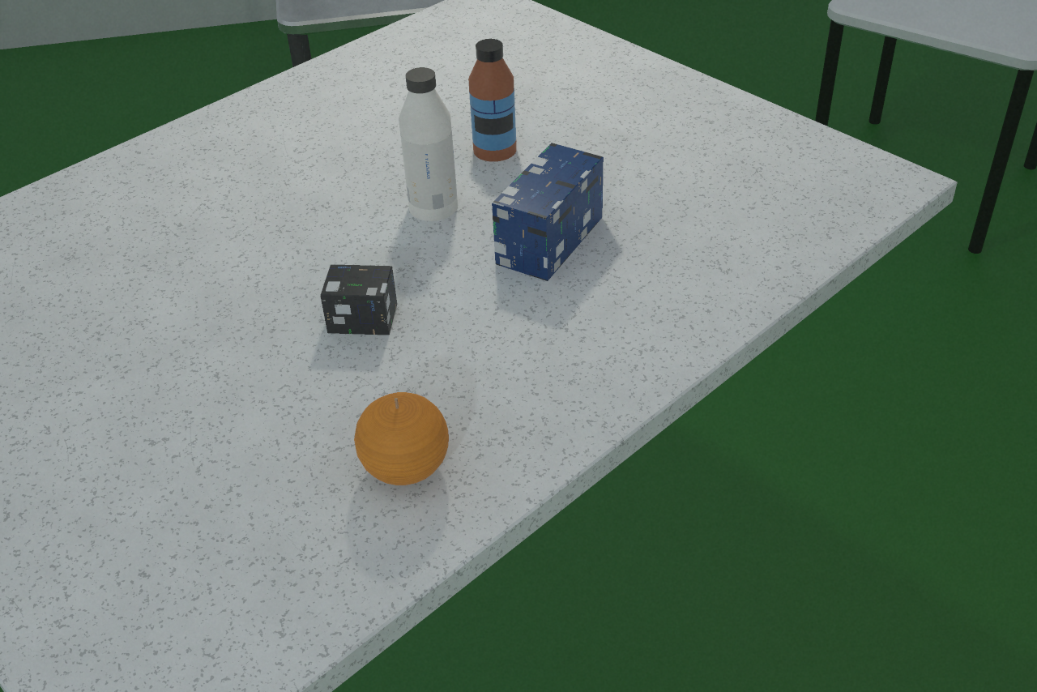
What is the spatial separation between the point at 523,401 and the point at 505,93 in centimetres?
40.9

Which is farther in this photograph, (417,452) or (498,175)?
(498,175)

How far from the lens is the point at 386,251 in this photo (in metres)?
1.22

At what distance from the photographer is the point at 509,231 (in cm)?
115.5

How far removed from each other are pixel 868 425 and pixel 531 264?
115.2 centimetres

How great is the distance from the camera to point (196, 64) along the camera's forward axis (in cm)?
322.0

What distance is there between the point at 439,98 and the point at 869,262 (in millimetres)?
477

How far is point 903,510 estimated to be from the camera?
196.0cm

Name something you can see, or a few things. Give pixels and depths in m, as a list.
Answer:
- box (548, 211): 1.128 m

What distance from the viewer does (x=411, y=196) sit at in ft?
4.08

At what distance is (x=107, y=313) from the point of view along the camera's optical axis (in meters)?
1.16

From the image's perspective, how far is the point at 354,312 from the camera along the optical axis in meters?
1.10

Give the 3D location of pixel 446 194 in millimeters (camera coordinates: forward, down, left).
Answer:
(1240, -162, 77)

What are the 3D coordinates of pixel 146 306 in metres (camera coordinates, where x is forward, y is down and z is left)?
(1.163, -0.039, 0.373)

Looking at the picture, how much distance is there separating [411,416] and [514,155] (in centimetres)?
50.1

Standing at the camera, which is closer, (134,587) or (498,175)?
(134,587)

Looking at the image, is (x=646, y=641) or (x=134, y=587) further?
(x=646, y=641)

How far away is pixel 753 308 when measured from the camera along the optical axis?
1.13 metres
